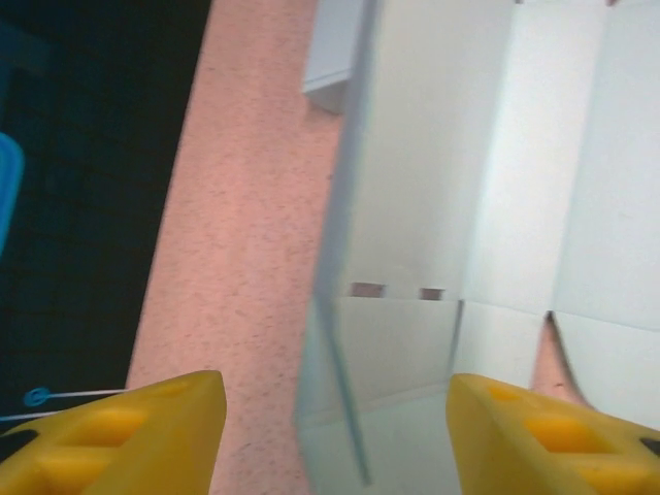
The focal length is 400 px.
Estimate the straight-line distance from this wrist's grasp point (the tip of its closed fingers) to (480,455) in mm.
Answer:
33

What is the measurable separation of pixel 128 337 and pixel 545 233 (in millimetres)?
435

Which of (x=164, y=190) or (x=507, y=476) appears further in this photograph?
(x=164, y=190)

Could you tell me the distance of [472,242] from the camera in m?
0.213

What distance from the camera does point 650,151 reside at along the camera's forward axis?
175 millimetres

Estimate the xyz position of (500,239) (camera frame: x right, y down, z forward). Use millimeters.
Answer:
(90, -4, 211)

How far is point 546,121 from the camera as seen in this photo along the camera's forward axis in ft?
0.677

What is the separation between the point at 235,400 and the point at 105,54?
1.213 feet

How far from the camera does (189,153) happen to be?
458 mm

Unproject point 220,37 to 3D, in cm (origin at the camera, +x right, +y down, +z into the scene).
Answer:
(-12.7, -24.2, 46.0)

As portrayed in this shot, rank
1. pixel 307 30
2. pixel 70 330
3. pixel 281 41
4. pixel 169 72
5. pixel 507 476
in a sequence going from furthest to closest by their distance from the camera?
pixel 169 72, pixel 70 330, pixel 281 41, pixel 307 30, pixel 507 476

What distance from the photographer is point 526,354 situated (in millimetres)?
193

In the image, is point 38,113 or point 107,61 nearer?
point 38,113

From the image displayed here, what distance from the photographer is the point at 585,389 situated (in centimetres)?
17.5

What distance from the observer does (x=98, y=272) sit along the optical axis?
0.425m

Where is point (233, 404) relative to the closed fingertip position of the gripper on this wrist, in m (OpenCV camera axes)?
(-0.080, 0.095, 0.234)

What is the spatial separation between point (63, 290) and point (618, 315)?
0.457 m

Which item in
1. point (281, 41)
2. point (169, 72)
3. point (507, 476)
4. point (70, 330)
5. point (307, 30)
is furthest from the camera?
point (169, 72)

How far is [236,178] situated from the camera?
384 millimetres

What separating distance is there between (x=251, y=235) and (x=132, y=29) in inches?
10.87

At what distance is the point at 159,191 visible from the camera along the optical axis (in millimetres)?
464

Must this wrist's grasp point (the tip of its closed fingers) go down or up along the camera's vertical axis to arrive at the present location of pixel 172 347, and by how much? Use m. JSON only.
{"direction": "down", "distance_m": 0.067}

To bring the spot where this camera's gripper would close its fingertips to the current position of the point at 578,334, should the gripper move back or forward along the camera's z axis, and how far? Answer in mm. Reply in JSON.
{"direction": "forward", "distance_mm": 87}

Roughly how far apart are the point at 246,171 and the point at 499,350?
10.53 inches

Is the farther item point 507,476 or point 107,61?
point 107,61

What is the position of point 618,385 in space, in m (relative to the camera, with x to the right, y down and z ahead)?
(0.122, 0.058, 0.168)

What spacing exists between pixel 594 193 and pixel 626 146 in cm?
2.4
